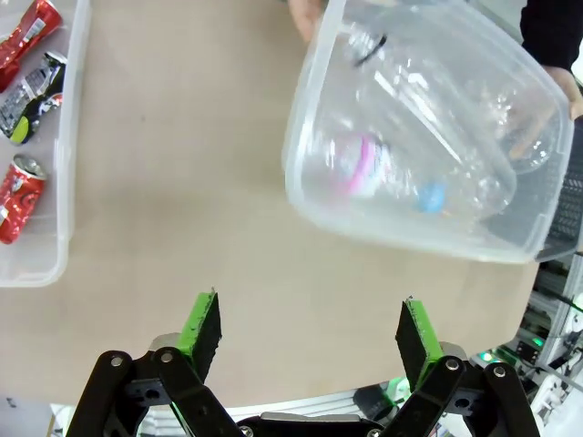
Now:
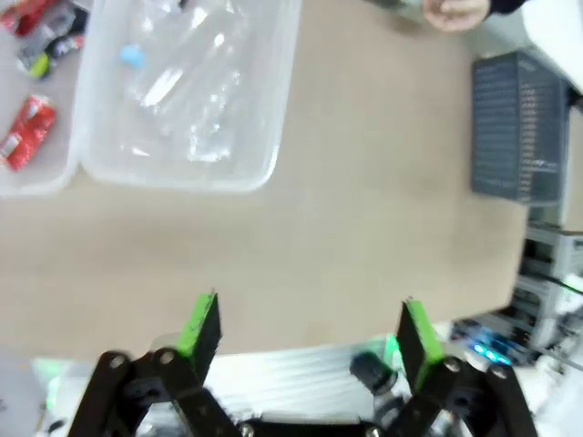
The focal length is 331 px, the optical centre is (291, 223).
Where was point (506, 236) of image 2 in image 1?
[520, 276]
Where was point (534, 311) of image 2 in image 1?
[543, 323]
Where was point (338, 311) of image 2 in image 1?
[342, 363]
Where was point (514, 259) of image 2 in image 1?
[524, 298]
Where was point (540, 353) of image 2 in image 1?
[546, 371]
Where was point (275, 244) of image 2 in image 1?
[280, 306]
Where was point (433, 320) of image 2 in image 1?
hidden
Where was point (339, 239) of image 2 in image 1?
[346, 298]
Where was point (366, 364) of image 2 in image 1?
[369, 396]
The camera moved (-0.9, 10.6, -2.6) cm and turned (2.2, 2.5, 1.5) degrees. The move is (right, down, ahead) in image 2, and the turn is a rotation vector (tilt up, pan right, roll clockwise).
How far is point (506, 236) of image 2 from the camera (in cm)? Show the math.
In image 1: (520, 276)
Lens distortion: too large to triangulate
Depth by eye ≈ 69.2 cm
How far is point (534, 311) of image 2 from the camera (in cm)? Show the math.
In image 1: (543, 323)
Lens distortion: too large to triangulate
Depth by eye ≈ 145.2 cm
